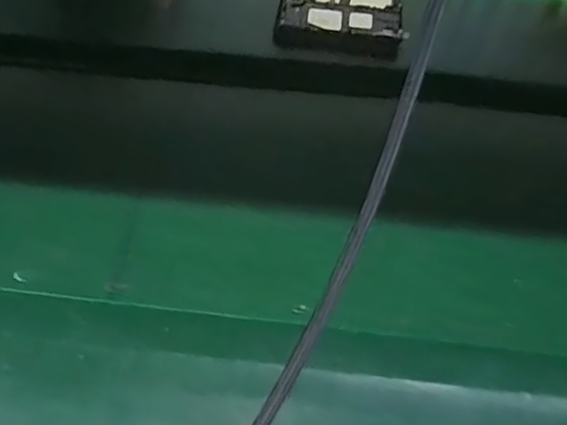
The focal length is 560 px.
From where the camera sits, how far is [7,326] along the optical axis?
0.449 m

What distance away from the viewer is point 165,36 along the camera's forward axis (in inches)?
38.56

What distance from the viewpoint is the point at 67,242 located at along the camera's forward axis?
2.034 feet

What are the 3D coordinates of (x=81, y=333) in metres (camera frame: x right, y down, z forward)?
(-0.171, 0.102, 0.455)

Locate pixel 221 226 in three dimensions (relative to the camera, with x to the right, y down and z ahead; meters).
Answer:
(-0.065, 0.015, 0.574)

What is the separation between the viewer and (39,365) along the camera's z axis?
43.8cm

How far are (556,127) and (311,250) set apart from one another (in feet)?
1.087

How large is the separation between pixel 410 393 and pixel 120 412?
22.9cm

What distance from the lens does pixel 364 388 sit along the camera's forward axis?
0.451 m

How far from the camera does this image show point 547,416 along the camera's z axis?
45.0 cm

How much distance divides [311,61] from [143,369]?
1.419 ft

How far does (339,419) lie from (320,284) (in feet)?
0.418

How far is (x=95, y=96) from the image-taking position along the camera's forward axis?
899 millimetres

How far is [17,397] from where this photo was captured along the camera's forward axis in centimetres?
42.2

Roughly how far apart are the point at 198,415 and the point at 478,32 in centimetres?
75.0

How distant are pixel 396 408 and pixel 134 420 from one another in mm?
205

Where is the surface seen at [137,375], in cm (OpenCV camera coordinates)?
(-11.9, 13.3, 43.9)

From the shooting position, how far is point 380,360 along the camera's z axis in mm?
469
